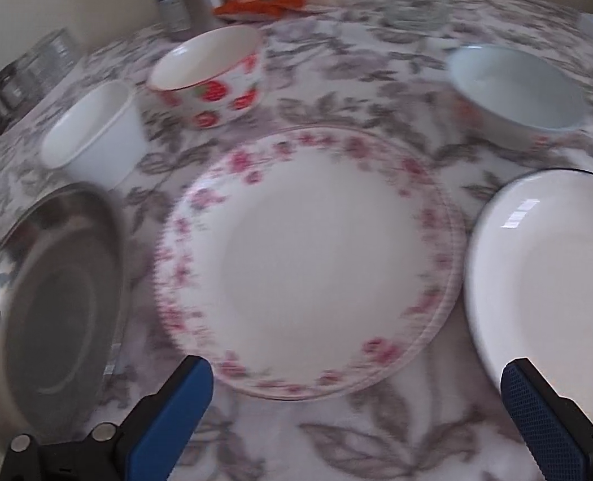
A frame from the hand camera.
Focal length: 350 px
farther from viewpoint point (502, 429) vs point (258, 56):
point (258, 56)
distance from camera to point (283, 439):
16.3 cm
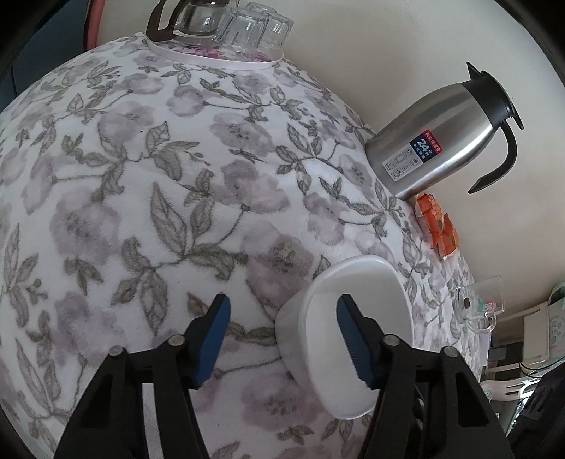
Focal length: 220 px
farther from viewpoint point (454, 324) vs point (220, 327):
point (454, 324)
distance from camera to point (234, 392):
13.2 cm
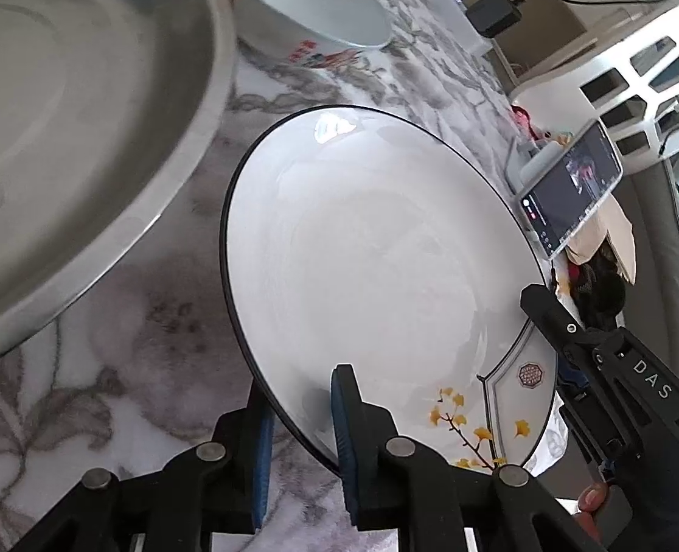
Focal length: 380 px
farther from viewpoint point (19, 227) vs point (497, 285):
point (497, 285)
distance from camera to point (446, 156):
19.4 cm
